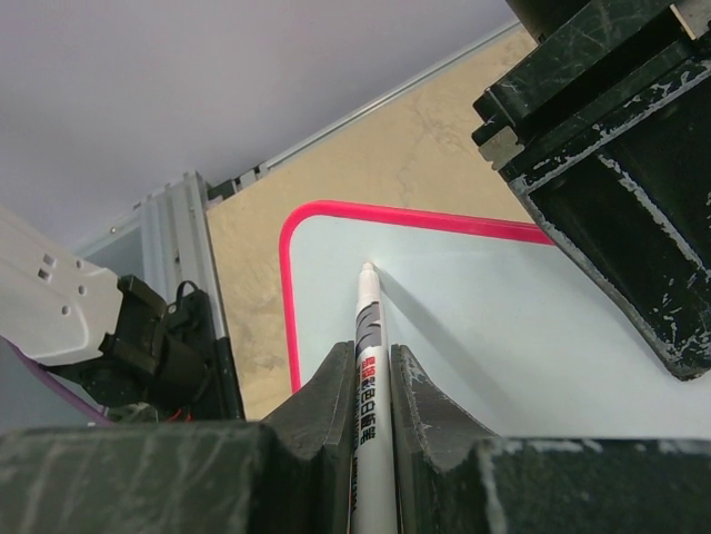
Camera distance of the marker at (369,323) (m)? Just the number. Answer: 0.146
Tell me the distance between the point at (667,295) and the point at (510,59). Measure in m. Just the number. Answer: 0.480
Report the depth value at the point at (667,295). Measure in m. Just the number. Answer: 0.126
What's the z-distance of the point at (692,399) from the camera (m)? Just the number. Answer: 0.137
